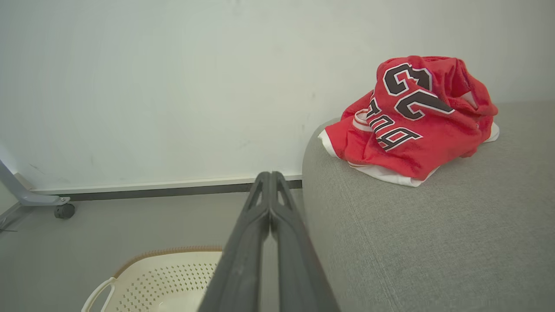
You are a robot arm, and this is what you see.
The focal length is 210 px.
In this photo, of the spot at pixel x=111, y=160 and the spot at pixel x=370, y=164, the more distant one is the spot at pixel x=111, y=160.
In the comparison between the spot at pixel x=385, y=259 and the spot at pixel x=359, y=203, the closer to the camera is the spot at pixel x=385, y=259.
The scene depth at the spot at pixel x=324, y=184 is 38.3 cm.
From where the picture was taken, the spot at pixel x=124, y=296 is about 42.7 cm away.
The spot at pixel x=380, y=227 appears at a camera distance of 25.2 cm.
